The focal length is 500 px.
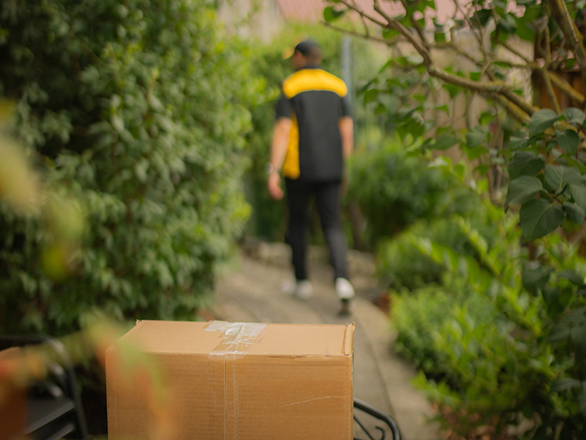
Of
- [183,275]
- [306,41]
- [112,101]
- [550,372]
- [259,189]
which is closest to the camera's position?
[550,372]

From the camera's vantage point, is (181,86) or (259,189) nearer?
(181,86)

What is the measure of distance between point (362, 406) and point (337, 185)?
246cm

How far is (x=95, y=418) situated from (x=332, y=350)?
171 cm

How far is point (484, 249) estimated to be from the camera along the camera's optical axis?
1723 millimetres

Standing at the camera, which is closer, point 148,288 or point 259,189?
point 148,288

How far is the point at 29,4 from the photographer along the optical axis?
6.70 feet

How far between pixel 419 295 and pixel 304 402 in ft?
7.34

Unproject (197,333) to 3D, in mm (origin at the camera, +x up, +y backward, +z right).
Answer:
(-236, -1042, -197)

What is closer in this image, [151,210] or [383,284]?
[151,210]

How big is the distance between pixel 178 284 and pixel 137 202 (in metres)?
0.49

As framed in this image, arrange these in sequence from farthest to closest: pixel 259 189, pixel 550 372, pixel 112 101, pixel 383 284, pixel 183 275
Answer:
pixel 259 189, pixel 383 284, pixel 183 275, pixel 112 101, pixel 550 372

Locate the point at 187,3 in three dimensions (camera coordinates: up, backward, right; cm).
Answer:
(99, -229, -48)

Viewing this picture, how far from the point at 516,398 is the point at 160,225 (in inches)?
61.9

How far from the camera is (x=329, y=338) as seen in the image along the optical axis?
38.1 inches

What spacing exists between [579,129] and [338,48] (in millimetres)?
5204

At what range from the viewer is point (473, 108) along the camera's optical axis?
14.1ft

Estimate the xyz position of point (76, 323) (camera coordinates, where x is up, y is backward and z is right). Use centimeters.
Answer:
(-45, -221, -95)

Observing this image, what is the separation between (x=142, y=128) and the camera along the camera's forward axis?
6.90ft

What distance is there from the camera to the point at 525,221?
0.99 m

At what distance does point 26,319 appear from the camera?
2.08 meters

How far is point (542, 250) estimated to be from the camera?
5.68 ft

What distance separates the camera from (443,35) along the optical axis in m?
1.52
